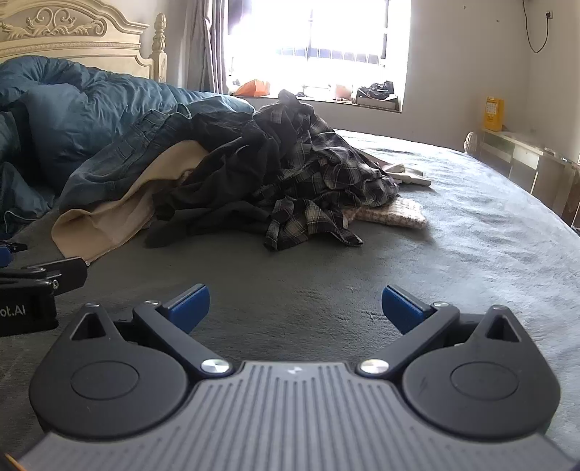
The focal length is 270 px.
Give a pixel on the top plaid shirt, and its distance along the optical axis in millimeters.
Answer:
(326, 180), 445 millimeters

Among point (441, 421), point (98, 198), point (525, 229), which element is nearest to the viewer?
point (441, 421)

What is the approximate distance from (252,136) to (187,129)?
154 mm

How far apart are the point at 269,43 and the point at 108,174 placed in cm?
241.5

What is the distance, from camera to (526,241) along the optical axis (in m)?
0.42

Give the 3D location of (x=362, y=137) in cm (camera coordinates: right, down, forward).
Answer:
(32.1, -42.2, 120.4)

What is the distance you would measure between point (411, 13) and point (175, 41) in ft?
6.06

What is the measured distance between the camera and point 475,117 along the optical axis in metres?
1.70

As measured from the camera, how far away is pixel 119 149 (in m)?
0.49

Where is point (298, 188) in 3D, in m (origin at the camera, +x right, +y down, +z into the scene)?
(0.007, -0.064, 0.444)

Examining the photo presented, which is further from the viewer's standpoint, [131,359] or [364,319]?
[364,319]

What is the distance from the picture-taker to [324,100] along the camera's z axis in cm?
193.2

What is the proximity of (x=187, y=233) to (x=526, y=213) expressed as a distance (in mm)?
848

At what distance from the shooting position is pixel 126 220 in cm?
39.1

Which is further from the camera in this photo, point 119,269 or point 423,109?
point 423,109

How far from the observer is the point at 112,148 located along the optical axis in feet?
1.67

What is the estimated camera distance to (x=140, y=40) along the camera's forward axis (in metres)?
1.20

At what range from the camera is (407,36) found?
1.60 meters
